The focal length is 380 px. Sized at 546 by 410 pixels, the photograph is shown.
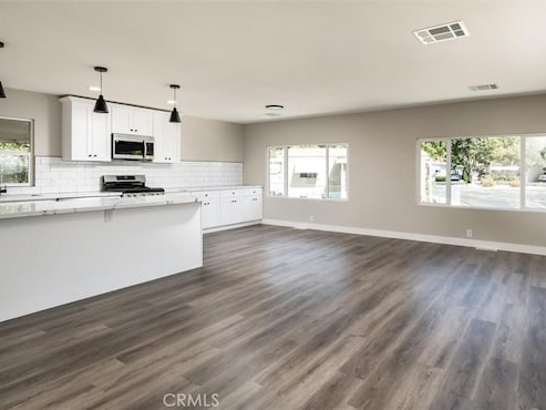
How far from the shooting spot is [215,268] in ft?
16.5

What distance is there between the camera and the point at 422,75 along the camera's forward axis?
4.72m

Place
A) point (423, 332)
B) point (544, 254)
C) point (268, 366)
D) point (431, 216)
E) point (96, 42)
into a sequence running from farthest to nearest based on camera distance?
point (431, 216) > point (544, 254) > point (96, 42) > point (423, 332) > point (268, 366)

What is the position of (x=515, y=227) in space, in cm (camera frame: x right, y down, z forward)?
(394, 37, 593)

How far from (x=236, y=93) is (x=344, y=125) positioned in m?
2.87

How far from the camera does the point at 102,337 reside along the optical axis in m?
3.00

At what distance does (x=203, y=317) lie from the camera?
337 cm

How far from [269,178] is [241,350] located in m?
6.77

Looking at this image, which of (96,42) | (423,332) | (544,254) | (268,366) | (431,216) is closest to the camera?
(268,366)

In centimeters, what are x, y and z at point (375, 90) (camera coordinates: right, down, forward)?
(155, -172, 559)

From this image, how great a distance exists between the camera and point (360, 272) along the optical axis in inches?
189

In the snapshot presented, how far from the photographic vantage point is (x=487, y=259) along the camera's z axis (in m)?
5.37

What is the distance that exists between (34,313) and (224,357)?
2016 millimetres

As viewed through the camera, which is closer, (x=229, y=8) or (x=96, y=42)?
(x=229, y=8)

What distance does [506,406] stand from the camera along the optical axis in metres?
2.03

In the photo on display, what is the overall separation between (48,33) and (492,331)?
4.64 meters

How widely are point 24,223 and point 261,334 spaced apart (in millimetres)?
2309

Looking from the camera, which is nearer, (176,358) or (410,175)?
(176,358)

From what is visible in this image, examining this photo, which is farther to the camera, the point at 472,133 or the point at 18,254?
the point at 472,133

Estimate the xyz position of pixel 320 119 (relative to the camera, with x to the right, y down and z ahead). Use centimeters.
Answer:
(106, -189, 824)

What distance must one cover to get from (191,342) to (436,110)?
5857mm

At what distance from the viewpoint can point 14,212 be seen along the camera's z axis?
328 cm

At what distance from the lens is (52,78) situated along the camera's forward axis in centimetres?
507
